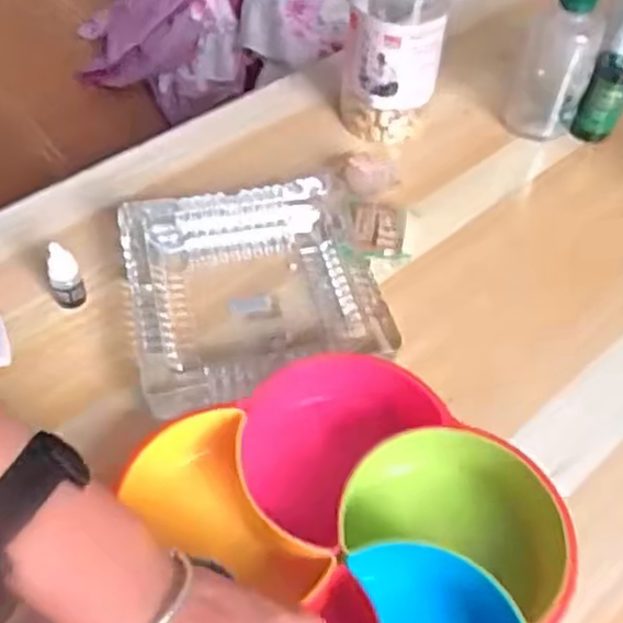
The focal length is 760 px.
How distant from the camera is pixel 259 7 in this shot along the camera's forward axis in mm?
1152

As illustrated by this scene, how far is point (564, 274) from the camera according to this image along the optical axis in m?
0.62

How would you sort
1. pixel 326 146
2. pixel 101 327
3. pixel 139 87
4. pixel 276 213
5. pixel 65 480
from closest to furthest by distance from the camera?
pixel 65 480, pixel 101 327, pixel 276 213, pixel 326 146, pixel 139 87

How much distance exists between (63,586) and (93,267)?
333 millimetres

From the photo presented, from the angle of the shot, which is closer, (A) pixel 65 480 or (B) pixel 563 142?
(A) pixel 65 480

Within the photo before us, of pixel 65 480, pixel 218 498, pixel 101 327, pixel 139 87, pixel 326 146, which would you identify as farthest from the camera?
pixel 139 87

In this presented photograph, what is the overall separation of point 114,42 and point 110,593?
1.28 meters

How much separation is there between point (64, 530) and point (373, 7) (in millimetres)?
470

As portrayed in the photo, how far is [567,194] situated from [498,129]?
0.329 feet

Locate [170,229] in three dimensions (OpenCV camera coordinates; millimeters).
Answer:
(-112, -65, 601)

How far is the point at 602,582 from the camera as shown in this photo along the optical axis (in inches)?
18.55

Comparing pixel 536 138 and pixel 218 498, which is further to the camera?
pixel 536 138

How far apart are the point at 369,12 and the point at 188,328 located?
29.4 cm

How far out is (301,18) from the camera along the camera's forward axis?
1120 millimetres

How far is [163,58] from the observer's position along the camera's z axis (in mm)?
1208

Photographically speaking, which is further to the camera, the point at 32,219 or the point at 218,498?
the point at 32,219

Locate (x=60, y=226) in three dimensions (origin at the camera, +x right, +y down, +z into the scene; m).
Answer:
(-0.203, -0.069, 0.617)

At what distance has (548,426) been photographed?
0.54 metres

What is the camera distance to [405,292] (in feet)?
1.97

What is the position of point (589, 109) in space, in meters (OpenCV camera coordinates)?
(0.258, -0.188, 0.693)

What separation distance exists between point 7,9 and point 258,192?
1061 mm

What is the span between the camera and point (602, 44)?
671mm

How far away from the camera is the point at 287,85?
2.488 ft
